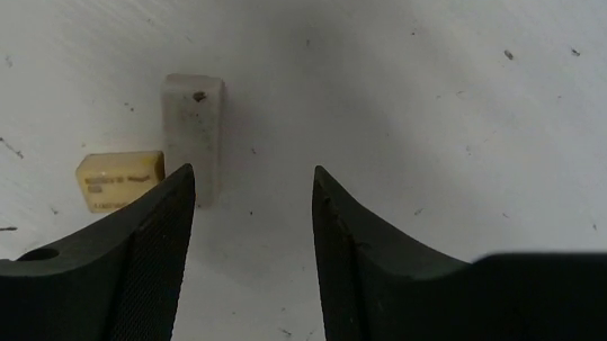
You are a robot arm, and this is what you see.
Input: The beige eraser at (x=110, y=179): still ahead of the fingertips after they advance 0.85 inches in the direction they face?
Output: no
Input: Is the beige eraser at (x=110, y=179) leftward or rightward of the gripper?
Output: left
